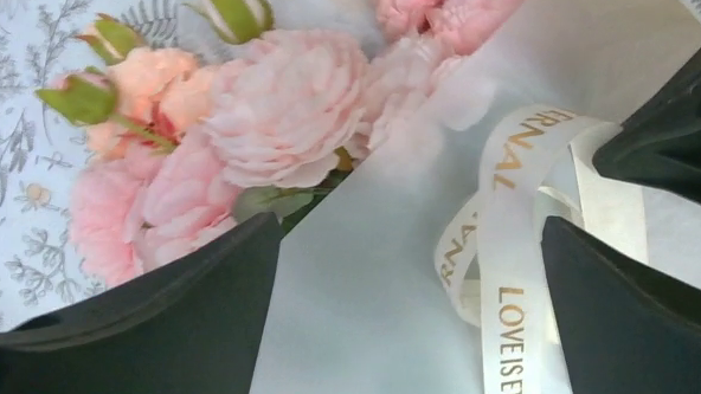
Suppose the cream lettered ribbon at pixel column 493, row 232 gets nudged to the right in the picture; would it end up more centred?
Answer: No.
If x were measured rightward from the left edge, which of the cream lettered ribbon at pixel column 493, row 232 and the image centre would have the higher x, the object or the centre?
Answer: The object.
